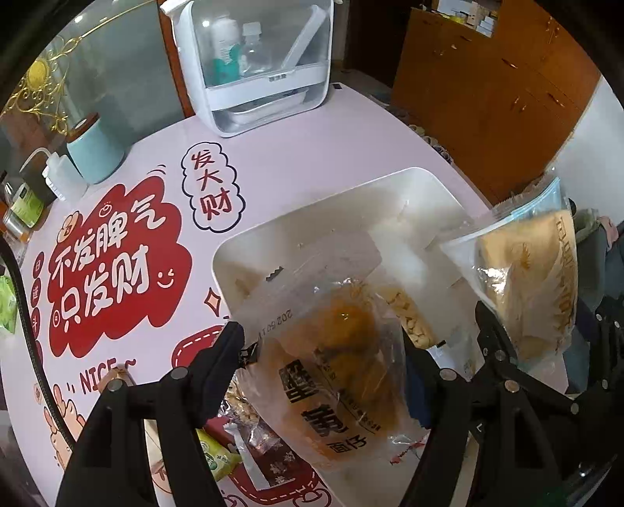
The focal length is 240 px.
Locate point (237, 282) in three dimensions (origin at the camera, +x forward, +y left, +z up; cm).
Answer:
(22.0, 6.9, -1.7)

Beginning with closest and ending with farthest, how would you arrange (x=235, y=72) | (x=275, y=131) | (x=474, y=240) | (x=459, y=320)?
(x=474, y=240), (x=459, y=320), (x=235, y=72), (x=275, y=131)

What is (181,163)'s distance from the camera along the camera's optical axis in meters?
0.36

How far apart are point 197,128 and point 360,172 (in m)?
0.35

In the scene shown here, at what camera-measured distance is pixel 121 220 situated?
0.30m

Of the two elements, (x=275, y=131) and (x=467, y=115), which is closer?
(x=275, y=131)

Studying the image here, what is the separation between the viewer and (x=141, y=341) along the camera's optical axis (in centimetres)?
22.8

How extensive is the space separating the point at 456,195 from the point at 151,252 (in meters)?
0.49

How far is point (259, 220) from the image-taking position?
1.001ft

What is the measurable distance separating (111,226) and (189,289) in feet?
0.70

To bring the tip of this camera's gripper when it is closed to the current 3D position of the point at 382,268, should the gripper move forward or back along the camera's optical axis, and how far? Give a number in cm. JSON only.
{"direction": "forward", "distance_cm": 14.8}

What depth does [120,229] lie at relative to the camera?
295mm

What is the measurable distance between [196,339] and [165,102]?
0.54 m

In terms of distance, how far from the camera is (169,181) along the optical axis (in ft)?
1.10

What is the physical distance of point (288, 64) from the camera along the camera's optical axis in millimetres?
305

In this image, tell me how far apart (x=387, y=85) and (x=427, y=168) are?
2.65 m

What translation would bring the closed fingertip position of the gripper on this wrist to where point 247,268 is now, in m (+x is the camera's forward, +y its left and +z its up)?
(0.099, 0.061, 0.031)

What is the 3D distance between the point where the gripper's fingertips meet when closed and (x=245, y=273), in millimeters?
123

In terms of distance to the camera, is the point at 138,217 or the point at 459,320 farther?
the point at 138,217

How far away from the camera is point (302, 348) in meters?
0.09

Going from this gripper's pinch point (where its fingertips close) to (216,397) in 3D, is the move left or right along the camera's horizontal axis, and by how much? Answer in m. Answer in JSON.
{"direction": "left", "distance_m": 0.034}

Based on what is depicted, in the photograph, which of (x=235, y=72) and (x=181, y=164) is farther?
(x=181, y=164)

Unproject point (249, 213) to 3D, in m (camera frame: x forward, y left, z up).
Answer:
(0.311, 0.081, 0.069)

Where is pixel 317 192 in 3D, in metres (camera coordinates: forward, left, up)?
(0.330, -0.010, 0.103)

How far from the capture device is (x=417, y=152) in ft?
1.28

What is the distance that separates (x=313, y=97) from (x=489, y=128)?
58.32 inches

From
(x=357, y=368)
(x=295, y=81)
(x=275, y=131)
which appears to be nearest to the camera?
(x=357, y=368)
